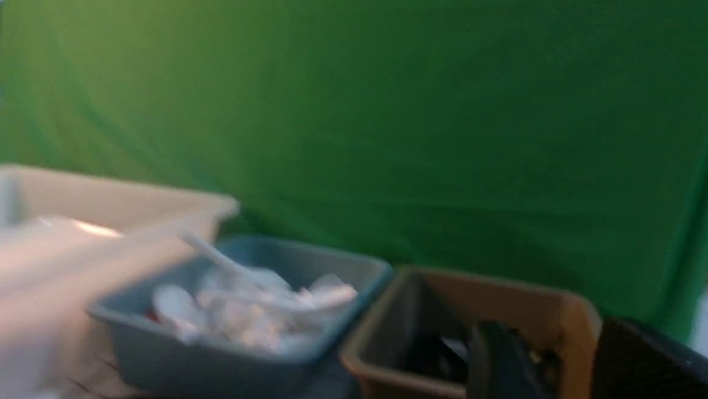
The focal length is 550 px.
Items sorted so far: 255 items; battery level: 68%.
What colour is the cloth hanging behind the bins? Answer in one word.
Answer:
Green
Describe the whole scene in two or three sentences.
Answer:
Three open plastic bins stand side by side in front of a plain cloth hanging, and the picture is rather blurry. The middle bin holds a pile of pale items, including one with a long handle, while the bin on the right has dark items in it. Dark shapes, possibly parts of the gripper, show at the bottom right.
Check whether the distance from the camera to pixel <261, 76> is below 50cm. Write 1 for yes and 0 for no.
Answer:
0
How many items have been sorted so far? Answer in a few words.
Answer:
255 items
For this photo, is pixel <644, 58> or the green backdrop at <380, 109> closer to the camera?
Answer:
Should be pixel <644, 58>.
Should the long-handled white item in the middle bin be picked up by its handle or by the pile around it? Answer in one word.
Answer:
Handle
